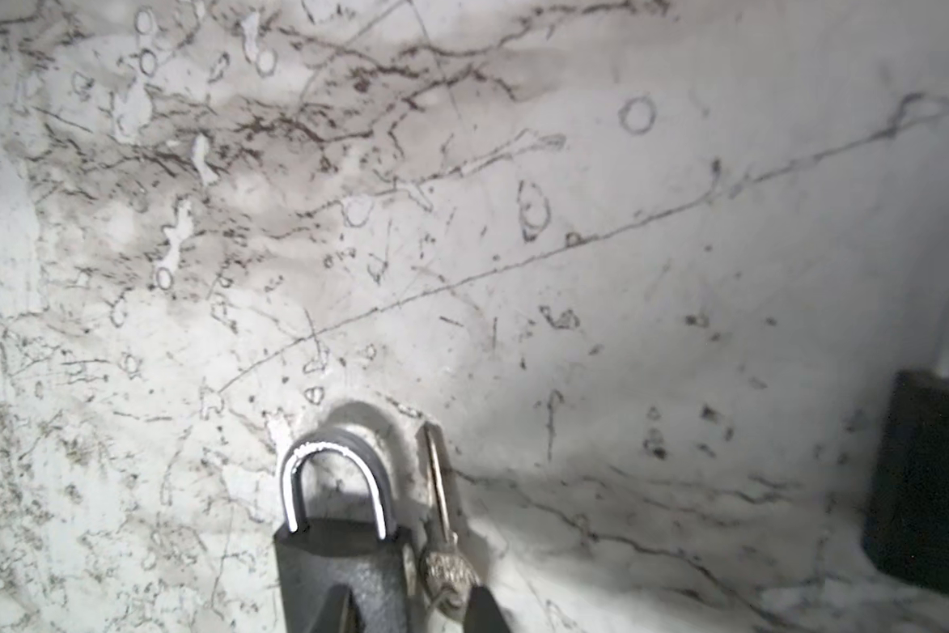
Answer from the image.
In which horizontal direction in the image should the gripper be moved to increase its clearance from the shackle at pixel (332, 470)?
Right
Using the wrist camera's axes, express the position of the shackle at pixel (332, 470) relative to the key at pixel (441, 516) as left/right, up/down and forward/back distances.
1.0 inches left, then 0.2 inches up, then 0.4 inches forward
